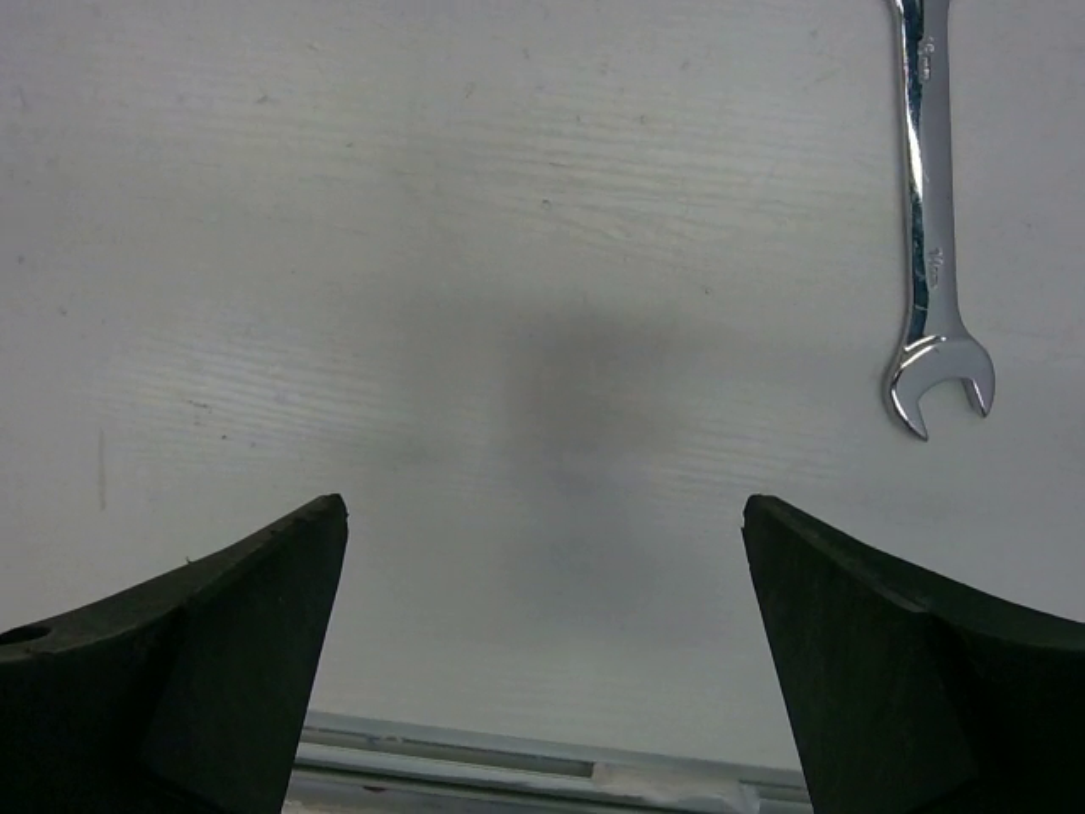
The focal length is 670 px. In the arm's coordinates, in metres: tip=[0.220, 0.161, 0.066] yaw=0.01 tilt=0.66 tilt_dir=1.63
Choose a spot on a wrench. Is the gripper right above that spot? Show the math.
Wrench: pixel (940, 351)
Going straight down, the gripper lands at: (553, 437)
Gap right in the image ≈ 0.127 m
Gap up in the image ≈ 0.029 m
Image right, in the arm's axes = (cos(yaw), sin(yaw)) = (cos(0.01), sin(0.01)) = (1.000, 0.010)
Image up, in the arm's axes = (-sin(yaw), cos(yaw)) = (-0.010, 1.000)
Move = gap right × image right + gap up × image up = 0.127 × (1.000, 0.010) + 0.029 × (-0.010, 1.000) = (0.127, 0.030) m
New position = tip + move = (0.220, 0.161) + (0.127, 0.030) = (0.347, 0.191) m
Length of the move = √(0.127² + 0.030²) = 0.130 m
Lined up (within 0.02 m)? 0.130 ≥ 0.02, so no
